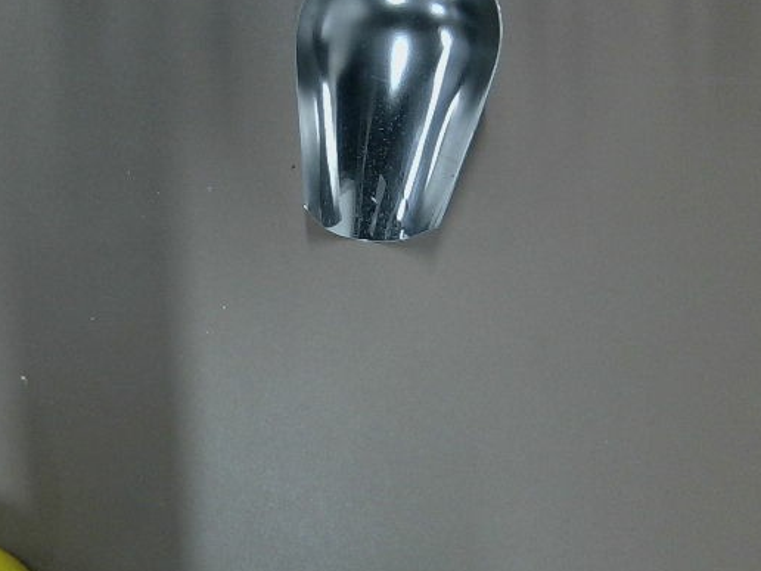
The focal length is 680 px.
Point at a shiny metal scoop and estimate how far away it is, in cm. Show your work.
Location: (400, 14)
Edge pixels: (298, 68), (494, 68)
Apparent span = 494 - 298 = 196 px
Actual span: about 9.3 cm
Distance = focal length * actual span / apparent span = 680 * 9.3 / 196 = 32.3 cm
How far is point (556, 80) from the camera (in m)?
0.359
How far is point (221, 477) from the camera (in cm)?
36.8
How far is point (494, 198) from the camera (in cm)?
36.2
